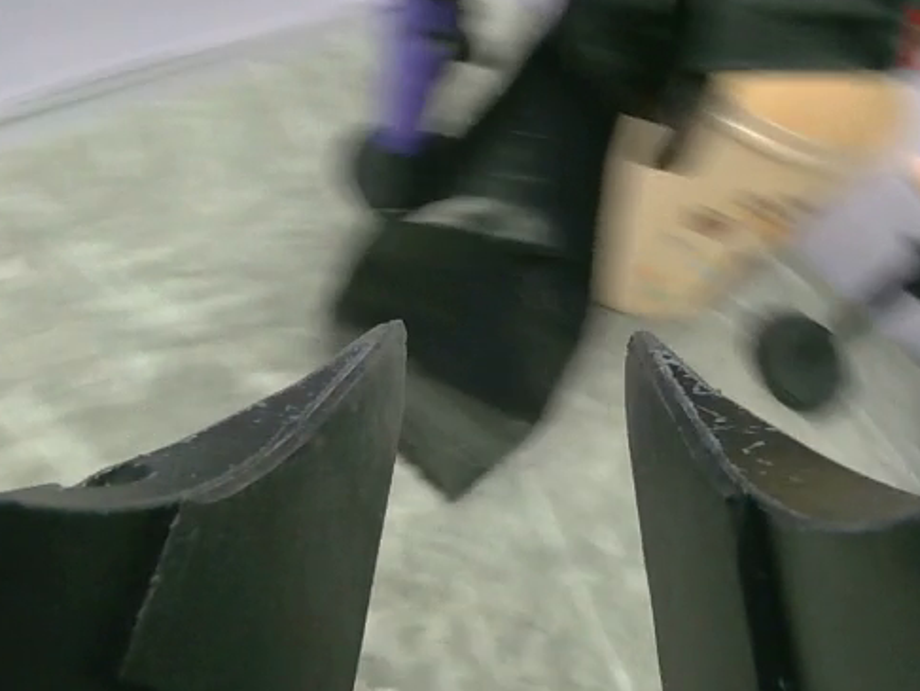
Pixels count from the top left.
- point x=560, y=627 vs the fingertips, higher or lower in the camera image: lower
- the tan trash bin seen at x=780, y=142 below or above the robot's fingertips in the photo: above
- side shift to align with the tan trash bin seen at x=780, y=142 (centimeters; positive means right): 15.3
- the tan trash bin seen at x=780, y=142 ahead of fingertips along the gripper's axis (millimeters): 278
